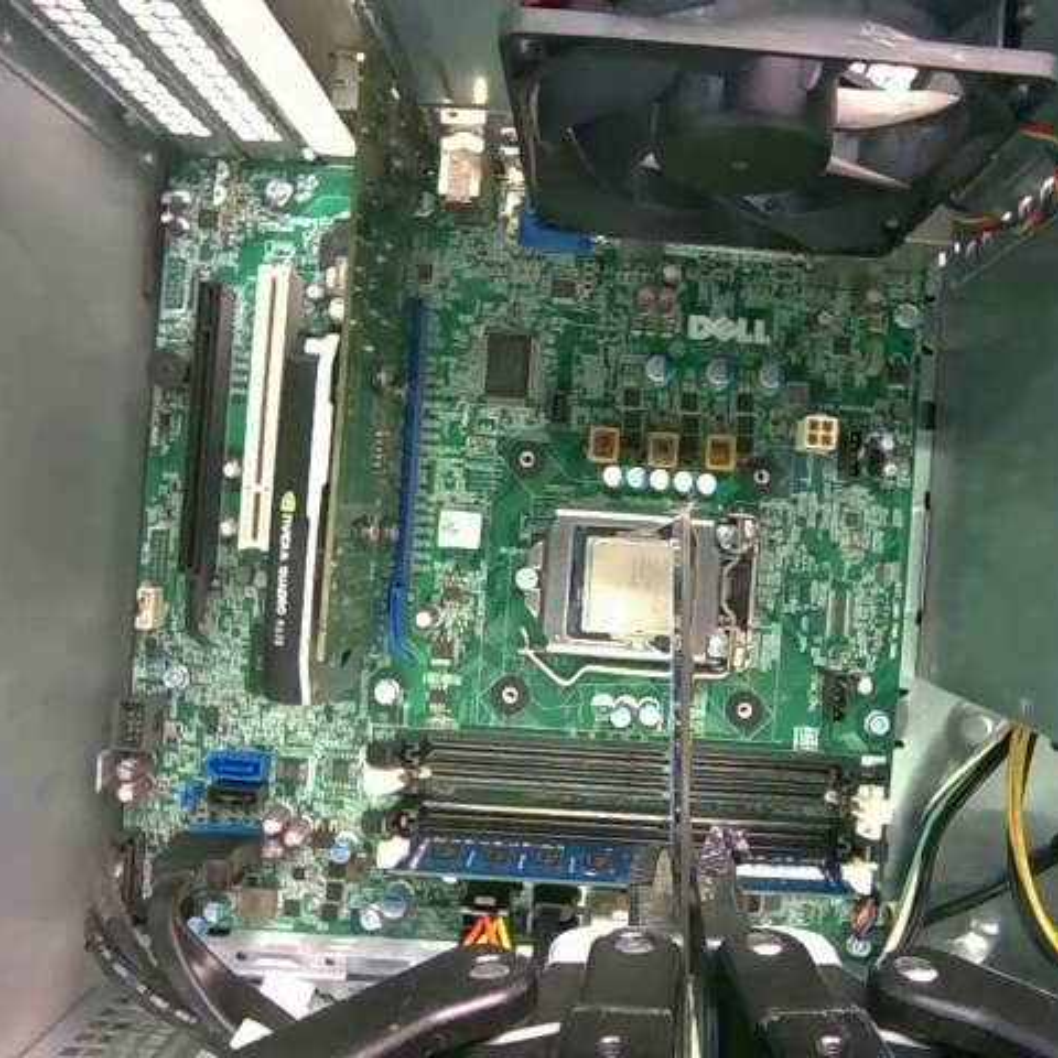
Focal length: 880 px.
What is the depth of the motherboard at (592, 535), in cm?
28.1
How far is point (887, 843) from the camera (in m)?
0.266
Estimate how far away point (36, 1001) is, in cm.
24.2
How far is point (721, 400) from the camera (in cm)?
28.1
